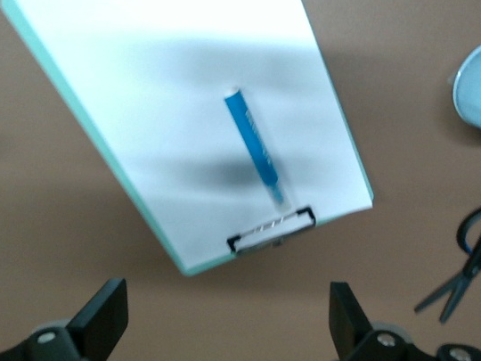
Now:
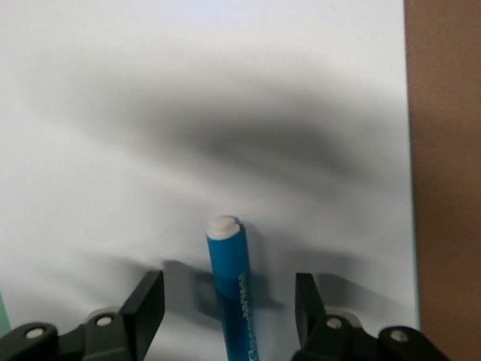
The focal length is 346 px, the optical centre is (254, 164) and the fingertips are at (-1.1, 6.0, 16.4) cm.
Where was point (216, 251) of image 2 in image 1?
[231, 103]
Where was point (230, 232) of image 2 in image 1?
[234, 91]
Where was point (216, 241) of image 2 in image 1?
[229, 98]
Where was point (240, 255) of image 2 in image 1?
[242, 103]
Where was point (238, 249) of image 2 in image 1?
[240, 100]
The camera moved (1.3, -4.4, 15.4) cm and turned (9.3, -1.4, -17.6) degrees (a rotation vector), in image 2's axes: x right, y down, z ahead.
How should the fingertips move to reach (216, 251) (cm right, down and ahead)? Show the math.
Same point in image 1: (231, 103)
Lens distortion: small
Without the rotation = (231, 103) rotated by (-9.3, 1.4, 17.6) degrees = (250, 156)
Parallax in y = 156 - 251 = -95 px
Pixels from centre = 156 - 164 = -8 px
Depth = (focal length × move down - pixels from centre × move ahead) / parallax = (346 × (-4.4) - (-8) × 15.4) / (-95) = (-1522.4 - (-123.2)) / (-95) = -1399.2 / (-95) = 14.7 cm
Right of the camera = (x - centre x) × depth / focal length = (216 - 254) × 14.7 / 346 = -1.6 cm
Down from the camera = (y - centre y) × depth / focal length = (251 - 164) × 14.7 / 346 = 3.7 cm
Offset = (right, down, depth) - fingertips = (-1.6, 3.7, 14.7) - (-1.1, 6.0, 16.4) = (-0.5, -2.3, -1.7) cm
Would closing now pinch that exact spot? no
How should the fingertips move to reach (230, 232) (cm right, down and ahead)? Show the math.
Same point in image 1: (234, 91)
Lens distortion: small
Without the rotation = (234, 91) rotated by (-9.3, 1.4, 17.6) degrees = (257, 146)
Parallax in y = 146 - 232 = -86 px
Pixels from centre = 146 - 164 = -18 px
Depth = (focal length × move down - pixels from centre × move ahead) / parallax = (346 × (-4.4) - (-18) × 15.4) / (-86) = (-1522.4 - (-277.2)) / (-86) = -1245.2 / (-86) = 14.5 cm
Right of the camera = (x - centre x) × depth / focal length = (230 - 254) × 14.5 / 346 = -1.0 cm
Down from the camera = (y - centre y) × depth / focal length = (232 - 164) × 14.5 / 346 = 2.8 cm
Offset = (right, down, depth) - fingertips = (-1.0, 2.8, 14.5) - (-1.1, 6.0, 16.4) = (0.1, -3.2, -1.9) cm
Would closing now pinch that exact spot? no
